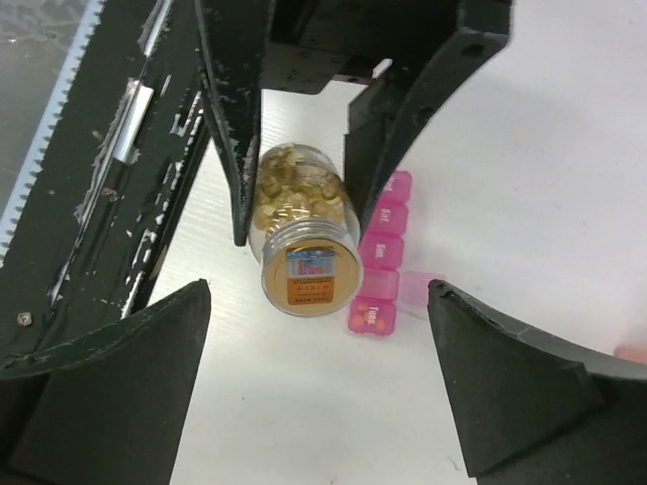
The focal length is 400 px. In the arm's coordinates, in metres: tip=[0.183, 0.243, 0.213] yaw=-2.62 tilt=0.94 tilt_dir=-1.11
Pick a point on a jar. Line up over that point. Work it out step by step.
Jar: pixel (304, 231)
Going straight down, the gripper lands at: (317, 287)
Error right in the picture ≈ -0.005 m
Error up in the picture ≈ 0.021 m
Picture right, in the arm's axes = (cos(yaw), sin(yaw)) = (cos(-2.62), sin(-2.62)) = (-0.867, -0.498)
Picture up, in the arm's axes = (-sin(yaw), cos(yaw)) = (0.498, -0.867)
Move = error right × picture right + error up × picture up = -0.005 × (-0.867, -0.498) + 0.021 × (0.498, -0.867) = (0.015, -0.016) m
New position = tip + move = (0.183, 0.243) + (0.015, -0.016) = (0.198, 0.227) m
Length of the move = √(0.015² + (-0.016)²) = 0.022 m
Already lined up (within 0.02 m)? 0.022 ≥ 0.02, so no
